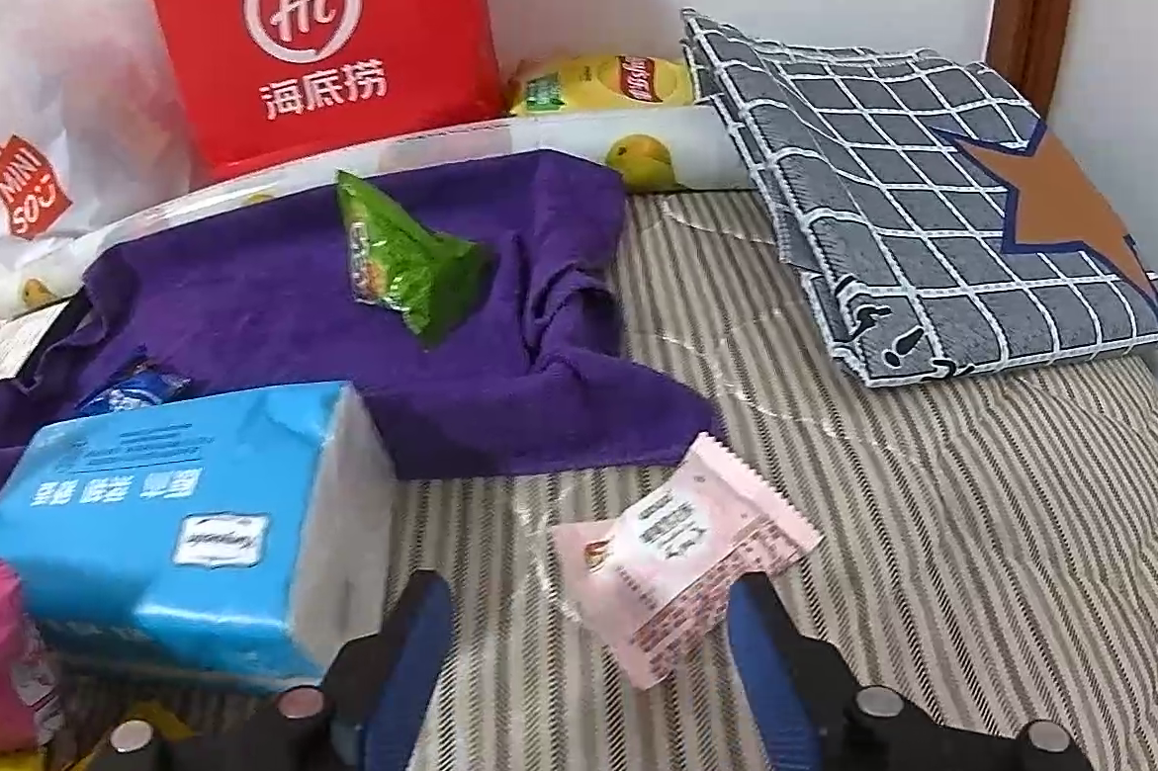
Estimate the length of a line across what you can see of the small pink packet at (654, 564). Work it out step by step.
Real size ≈ 7.4 cm
Endpoints: (585, 625), (758, 475)
Size in pixels = sqrt((758 - 585)^2 + (625 - 475)^2) = 229 px
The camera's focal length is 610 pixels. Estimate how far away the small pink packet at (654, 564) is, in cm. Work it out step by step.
Depth = focal length * real size / size in pixels = 610 * 7.4 / 229 = 19.7 cm
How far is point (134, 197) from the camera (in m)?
0.354
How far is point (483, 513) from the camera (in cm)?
21.0
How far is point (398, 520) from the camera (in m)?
0.210
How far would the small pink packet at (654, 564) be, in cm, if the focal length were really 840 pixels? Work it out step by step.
Depth = focal length * real size / size in pixels = 840 * 7.4 / 229 = 27.1 cm
